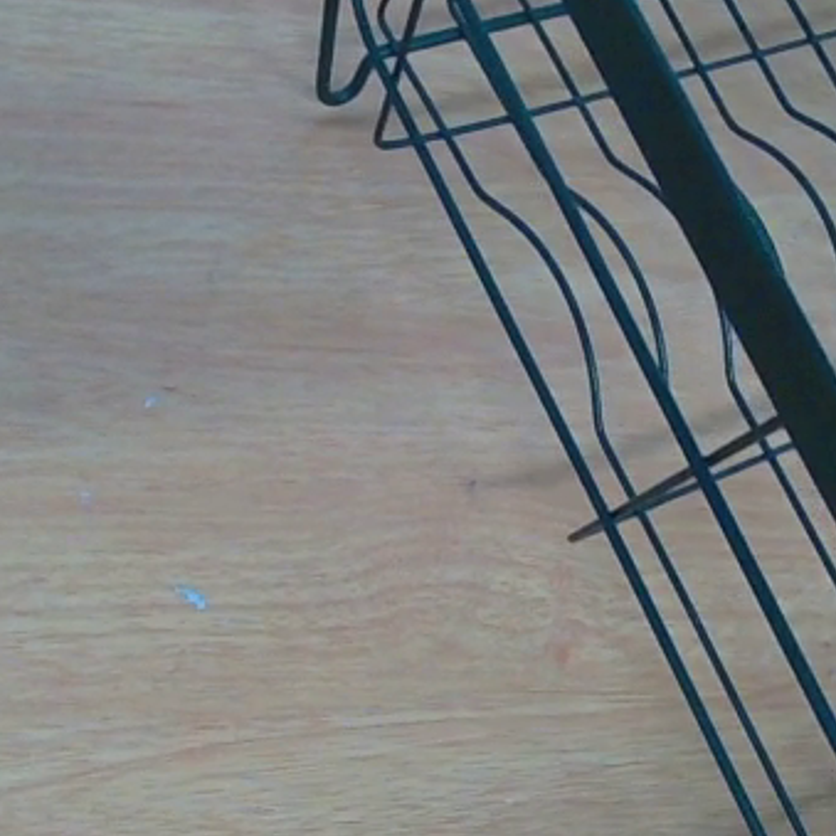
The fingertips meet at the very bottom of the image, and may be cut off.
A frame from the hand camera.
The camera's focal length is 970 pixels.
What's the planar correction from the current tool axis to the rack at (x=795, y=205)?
Getting the TCP in line with the rack at (x=795, y=205) takes 0.151 m right and 0.011 m up.
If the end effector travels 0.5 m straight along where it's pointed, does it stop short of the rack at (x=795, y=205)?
No
